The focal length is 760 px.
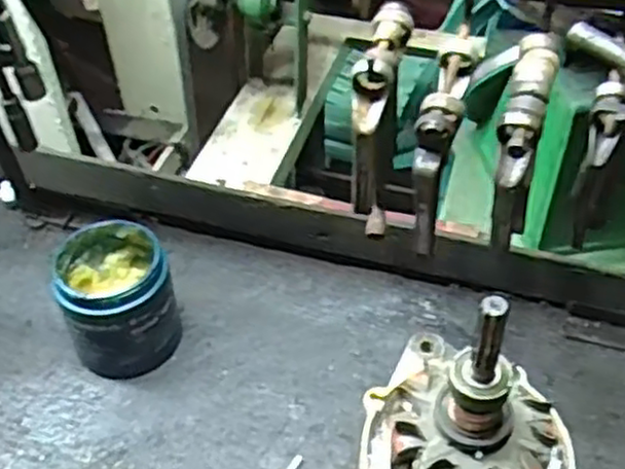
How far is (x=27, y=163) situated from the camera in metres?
0.735

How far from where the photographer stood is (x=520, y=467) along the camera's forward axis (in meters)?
0.428

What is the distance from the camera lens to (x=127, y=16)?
113.5cm

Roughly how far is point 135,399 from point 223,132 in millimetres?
438

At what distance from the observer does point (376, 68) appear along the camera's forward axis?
16.75 inches

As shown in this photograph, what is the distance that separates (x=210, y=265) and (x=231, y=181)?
198mm

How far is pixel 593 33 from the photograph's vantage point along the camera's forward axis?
0.427 m

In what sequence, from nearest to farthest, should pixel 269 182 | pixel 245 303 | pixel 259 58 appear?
pixel 245 303 → pixel 269 182 → pixel 259 58

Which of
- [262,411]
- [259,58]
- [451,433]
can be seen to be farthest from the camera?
[259,58]

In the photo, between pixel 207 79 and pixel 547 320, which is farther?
pixel 207 79

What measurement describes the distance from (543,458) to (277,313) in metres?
0.306

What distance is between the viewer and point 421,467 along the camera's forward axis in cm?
43.5

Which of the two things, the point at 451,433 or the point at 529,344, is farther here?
the point at 529,344

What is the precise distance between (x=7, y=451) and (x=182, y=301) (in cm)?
19.2

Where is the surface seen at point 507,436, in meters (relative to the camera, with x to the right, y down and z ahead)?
(0.114, 0.119, 0.443)

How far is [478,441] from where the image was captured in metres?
0.437

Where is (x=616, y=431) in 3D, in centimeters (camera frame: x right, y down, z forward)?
(23.8, 15.4, 58.9)

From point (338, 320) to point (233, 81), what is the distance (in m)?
0.497

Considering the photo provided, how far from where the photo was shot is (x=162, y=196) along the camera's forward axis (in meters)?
0.747

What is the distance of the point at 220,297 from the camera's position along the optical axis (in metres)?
0.713

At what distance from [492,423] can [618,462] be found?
196mm

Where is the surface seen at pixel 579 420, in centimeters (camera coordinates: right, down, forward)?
(21.2, 14.7, 59.6)

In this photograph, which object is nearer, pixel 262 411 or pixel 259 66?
pixel 262 411
